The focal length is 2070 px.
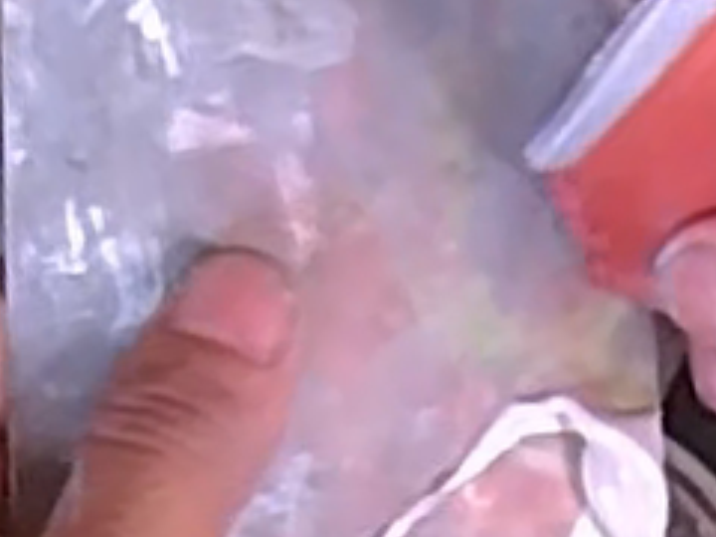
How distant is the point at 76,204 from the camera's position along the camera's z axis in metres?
0.258

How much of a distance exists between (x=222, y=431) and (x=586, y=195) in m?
0.075

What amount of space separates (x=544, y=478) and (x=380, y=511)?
2.7 centimetres

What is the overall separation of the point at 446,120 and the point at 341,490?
53 mm

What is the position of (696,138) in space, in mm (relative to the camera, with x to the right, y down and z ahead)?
(46, -18, 290)

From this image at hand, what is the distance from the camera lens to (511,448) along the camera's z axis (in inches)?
11.32

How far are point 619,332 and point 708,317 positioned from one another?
0.013m

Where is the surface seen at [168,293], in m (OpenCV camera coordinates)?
(-0.024, 0.003, 0.264)

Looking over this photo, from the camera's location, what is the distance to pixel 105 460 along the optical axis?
24.2 centimetres

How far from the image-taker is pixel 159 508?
23.4 cm

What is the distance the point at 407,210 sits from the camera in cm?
28.3

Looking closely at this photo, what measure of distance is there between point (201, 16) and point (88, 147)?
24 mm

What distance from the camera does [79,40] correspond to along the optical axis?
10.25 inches

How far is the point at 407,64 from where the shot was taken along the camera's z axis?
0.285m

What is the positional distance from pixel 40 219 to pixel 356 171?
4.6 centimetres

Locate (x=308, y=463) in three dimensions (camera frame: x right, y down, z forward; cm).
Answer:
(-0.6, 2.6, 27.0)

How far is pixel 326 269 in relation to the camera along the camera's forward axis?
0.902 feet

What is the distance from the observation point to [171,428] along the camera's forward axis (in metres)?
0.244
